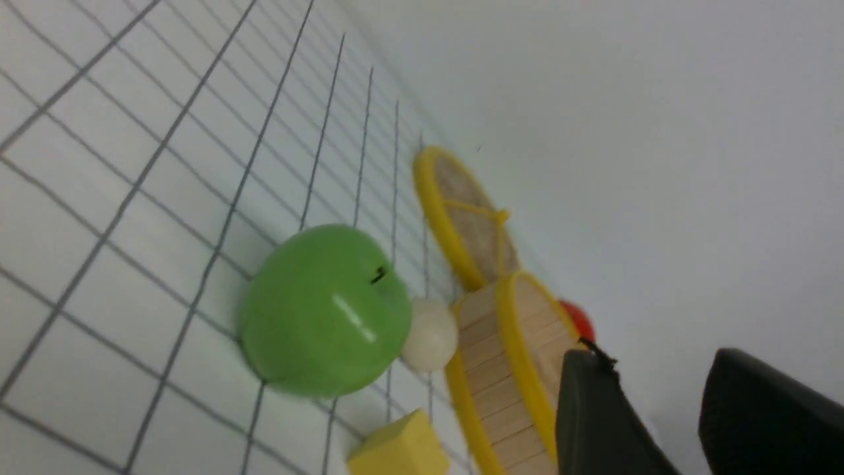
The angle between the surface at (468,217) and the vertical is 80°.
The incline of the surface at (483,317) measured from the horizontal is 85°.
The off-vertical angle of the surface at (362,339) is 41°.
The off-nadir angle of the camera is 70°.
